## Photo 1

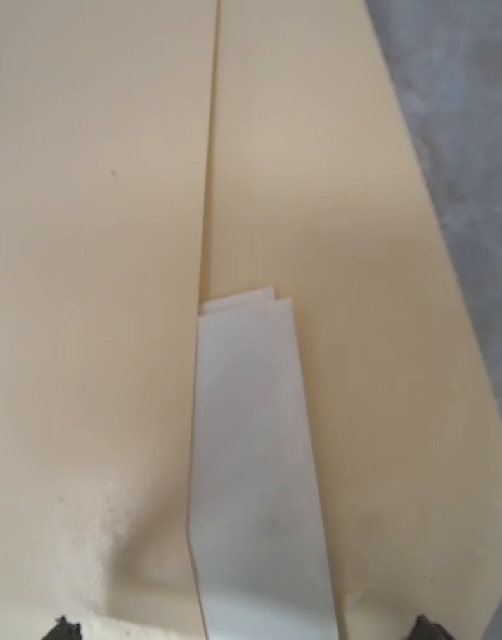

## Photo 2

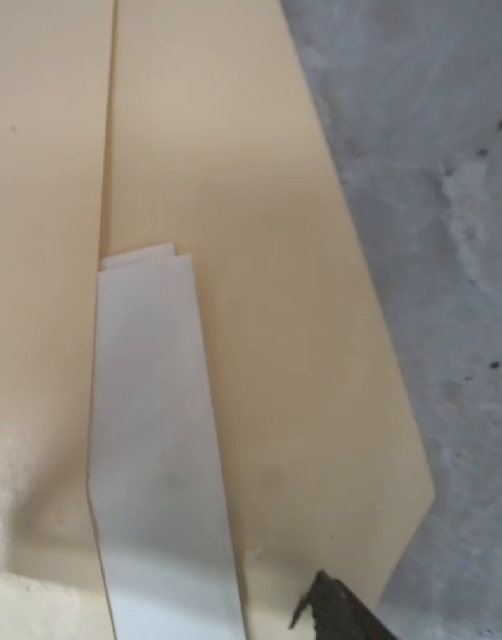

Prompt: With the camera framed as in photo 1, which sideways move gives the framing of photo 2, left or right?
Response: right

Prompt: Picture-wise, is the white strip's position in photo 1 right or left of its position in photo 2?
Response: right

